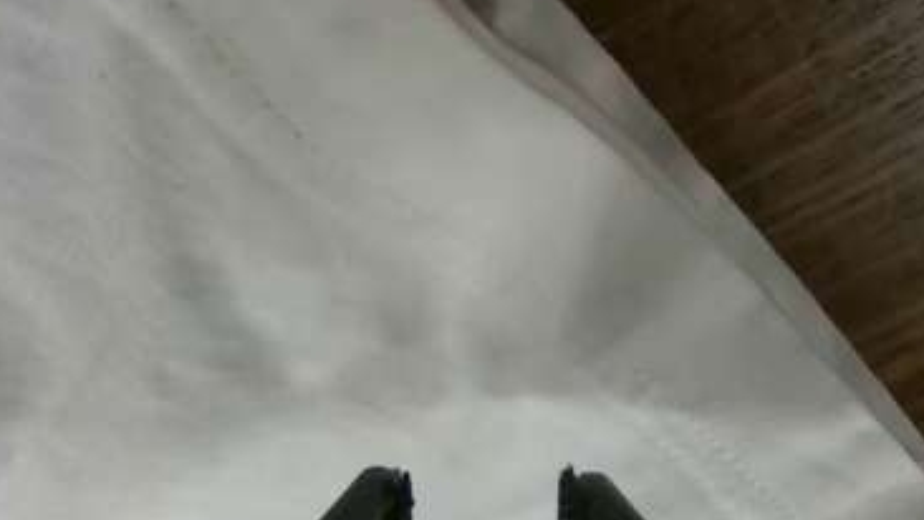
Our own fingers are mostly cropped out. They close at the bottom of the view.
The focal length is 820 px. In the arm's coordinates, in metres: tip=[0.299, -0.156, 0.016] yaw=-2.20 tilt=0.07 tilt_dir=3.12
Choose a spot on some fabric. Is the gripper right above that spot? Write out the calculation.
Fabric: pixel (165, 238)
Spot straight below the gripper: (477, 372)
Offset right in the image ≈ -0.040 m
Offset up in the image ≈ 0.021 m
Image right, in the arm's axes = (cos(yaw), sin(yaw)) = (cos(-2.20), sin(-2.20)) = (-0.589, -0.808)
Image up, in the arm's axes = (-sin(yaw), cos(yaw)) = (0.808, -0.589)
Move = offset right * image right + offset up * image up = -0.040 * (-0.589, -0.808) + 0.021 * (0.808, -0.589) = (0.041, 0.020) m
New position = tip + move = (0.299, -0.156) + (0.041, 0.020) = (0.340, -0.136) m
Length of the move = sqrt(0.041^2 + 0.020^2) = 0.046 m
Lined up (within 0.02 m)? 0.046 >= 0.02, so no
